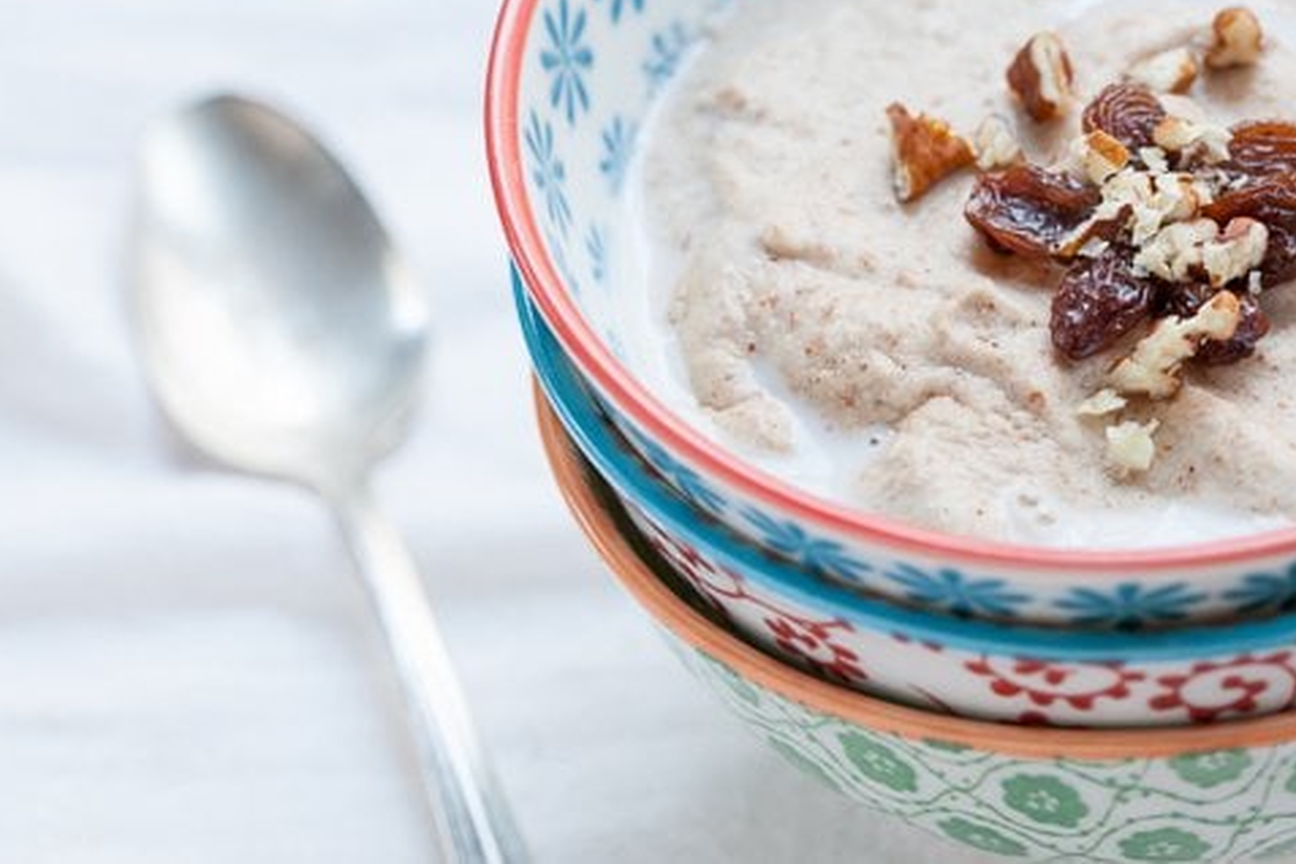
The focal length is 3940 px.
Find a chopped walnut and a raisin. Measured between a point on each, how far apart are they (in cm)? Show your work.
Chopped walnut: at (1175, 349), depth ≈ 40.1 cm
Raisin: at (1286, 218), depth ≈ 41.3 cm
Gap in the image plane ≈ 1.9 cm
Depth gap = 41.3 - 40.1 = 1.2 cm
Total distance = √(gap in the image plane² + depth gap²) = √(1.9² + 1.2²) = 2.2 cm
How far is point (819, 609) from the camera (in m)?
0.386
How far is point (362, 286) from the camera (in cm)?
52.5
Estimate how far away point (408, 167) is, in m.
0.554
